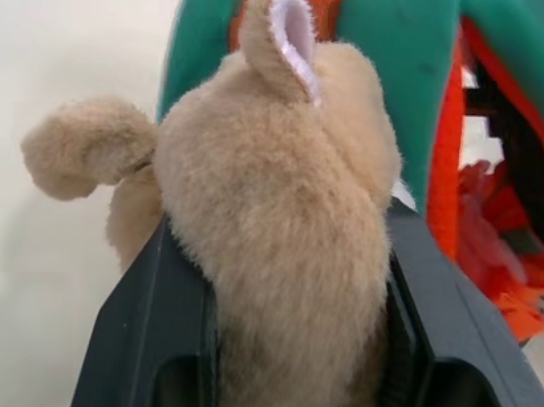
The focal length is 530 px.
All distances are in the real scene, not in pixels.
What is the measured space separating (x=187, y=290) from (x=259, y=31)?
35 millimetres

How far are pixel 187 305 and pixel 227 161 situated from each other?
0.74 inches

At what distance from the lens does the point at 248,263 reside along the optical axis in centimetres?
6.3

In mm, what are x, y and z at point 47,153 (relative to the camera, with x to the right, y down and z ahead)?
(-45, -10, 101)

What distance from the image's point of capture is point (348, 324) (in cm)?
6.5

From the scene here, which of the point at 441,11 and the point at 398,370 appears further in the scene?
the point at 441,11

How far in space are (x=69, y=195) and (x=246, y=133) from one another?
2.32 inches

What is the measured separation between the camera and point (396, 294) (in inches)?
2.58

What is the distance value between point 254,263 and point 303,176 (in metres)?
0.01

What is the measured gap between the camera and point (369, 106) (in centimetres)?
8.0

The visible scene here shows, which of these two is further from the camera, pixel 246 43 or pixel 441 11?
pixel 441 11

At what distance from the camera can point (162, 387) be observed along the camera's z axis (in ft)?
0.19

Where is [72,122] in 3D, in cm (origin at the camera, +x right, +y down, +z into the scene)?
(-3.9, -1.6, 9.8)

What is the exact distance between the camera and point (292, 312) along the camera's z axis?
0.06 m

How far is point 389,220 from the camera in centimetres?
7.6

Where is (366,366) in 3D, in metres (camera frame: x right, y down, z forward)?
(0.012, 0.021, 0.068)

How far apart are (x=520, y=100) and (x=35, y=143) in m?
0.13

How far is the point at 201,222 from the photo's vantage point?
0.07 m

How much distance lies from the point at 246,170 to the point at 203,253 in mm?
12

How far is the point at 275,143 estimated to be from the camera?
6.6 centimetres

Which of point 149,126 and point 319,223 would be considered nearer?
point 319,223
